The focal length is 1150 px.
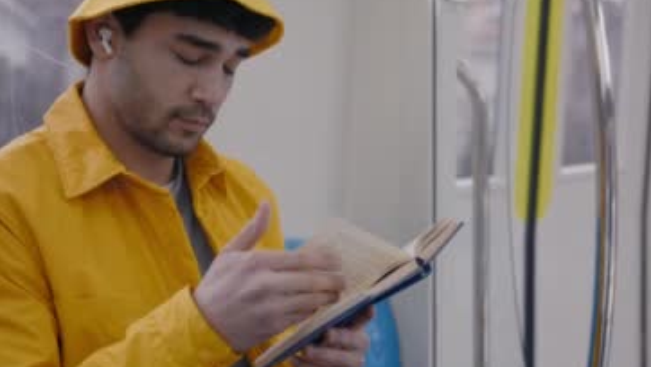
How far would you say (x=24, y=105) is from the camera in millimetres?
2385

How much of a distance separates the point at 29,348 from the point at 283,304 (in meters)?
0.34

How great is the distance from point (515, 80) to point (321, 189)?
105 centimetres

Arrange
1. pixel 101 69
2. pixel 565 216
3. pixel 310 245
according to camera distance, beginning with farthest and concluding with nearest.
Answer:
pixel 565 216 > pixel 101 69 > pixel 310 245

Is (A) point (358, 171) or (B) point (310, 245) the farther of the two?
(A) point (358, 171)

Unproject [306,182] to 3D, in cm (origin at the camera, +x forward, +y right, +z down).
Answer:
(288, -5, 0)

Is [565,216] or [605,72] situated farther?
[565,216]

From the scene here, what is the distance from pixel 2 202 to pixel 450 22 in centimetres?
138

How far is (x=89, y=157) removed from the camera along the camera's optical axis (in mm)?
1676

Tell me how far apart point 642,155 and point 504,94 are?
1.22 m

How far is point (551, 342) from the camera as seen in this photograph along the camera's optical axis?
3.93 m

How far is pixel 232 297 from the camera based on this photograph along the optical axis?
4.60ft

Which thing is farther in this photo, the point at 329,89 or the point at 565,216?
the point at 565,216

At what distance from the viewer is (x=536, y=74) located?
2.77 m

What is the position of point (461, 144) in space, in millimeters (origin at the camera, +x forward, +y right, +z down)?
(3729, 441, -126)

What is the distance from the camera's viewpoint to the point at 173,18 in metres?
1.71

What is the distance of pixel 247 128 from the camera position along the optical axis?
274cm

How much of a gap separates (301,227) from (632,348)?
1978 mm

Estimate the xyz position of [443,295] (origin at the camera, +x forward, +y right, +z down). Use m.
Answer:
(2.72, 0.28, 0.27)

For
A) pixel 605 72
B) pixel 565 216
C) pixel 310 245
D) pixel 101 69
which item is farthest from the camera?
pixel 565 216

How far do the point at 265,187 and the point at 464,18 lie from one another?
0.85m

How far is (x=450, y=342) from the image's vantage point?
124 inches

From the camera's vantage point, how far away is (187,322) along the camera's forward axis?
1.41m
